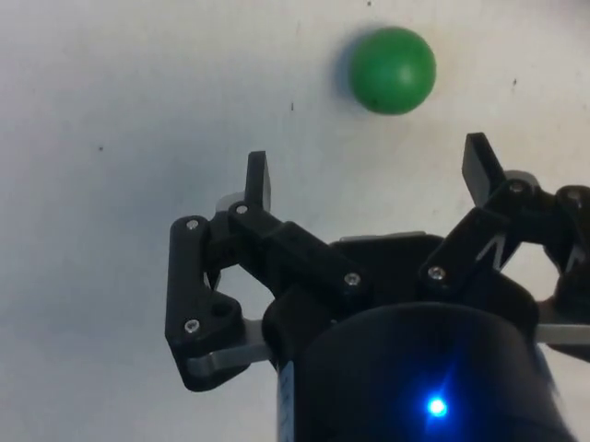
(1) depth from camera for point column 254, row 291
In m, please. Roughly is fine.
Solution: roughly 0.41 m
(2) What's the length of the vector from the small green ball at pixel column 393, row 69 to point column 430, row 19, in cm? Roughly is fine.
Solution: roughly 5 cm
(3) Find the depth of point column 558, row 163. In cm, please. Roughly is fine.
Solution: roughly 35 cm
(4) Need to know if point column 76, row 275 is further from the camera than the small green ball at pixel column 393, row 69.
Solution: yes
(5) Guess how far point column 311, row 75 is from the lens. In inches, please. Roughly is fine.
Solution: roughly 12 in
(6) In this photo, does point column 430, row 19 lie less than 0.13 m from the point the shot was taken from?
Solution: no
